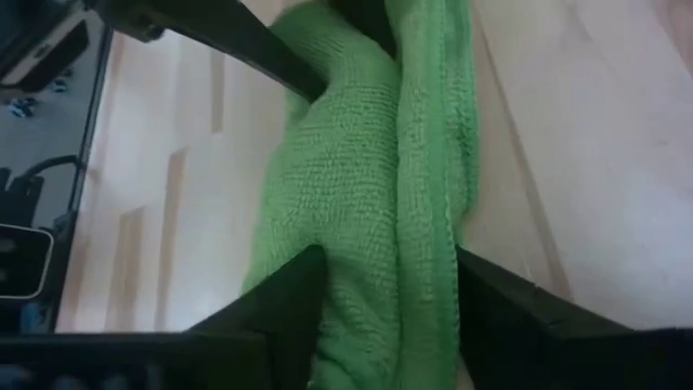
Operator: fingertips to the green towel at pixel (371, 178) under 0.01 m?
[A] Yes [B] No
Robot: B
